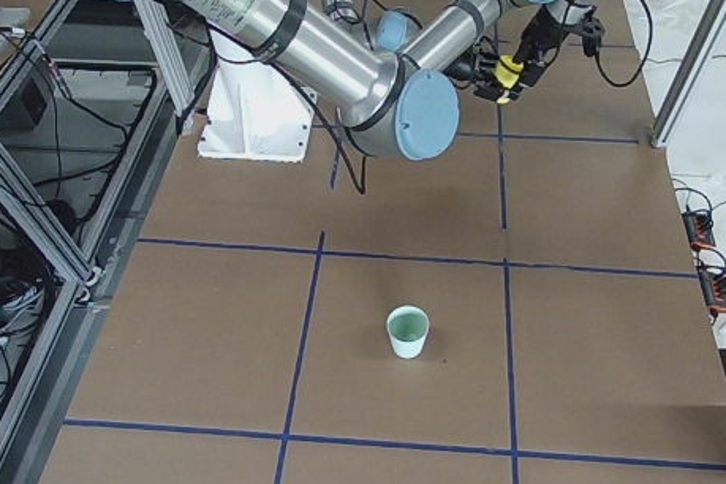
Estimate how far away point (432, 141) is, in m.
0.792
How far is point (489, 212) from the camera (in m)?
1.319
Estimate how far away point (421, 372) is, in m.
1.093
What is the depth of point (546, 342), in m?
1.129
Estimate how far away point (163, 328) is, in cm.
114.8
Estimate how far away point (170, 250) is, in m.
1.260
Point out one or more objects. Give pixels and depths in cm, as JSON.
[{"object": "orange black power strip", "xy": [710, 269], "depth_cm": 130.0}]
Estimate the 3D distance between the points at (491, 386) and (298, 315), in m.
0.400
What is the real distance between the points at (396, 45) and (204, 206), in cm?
55.5
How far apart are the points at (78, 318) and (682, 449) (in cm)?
198.9
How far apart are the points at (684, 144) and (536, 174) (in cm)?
51.8
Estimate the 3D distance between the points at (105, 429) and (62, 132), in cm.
198.9
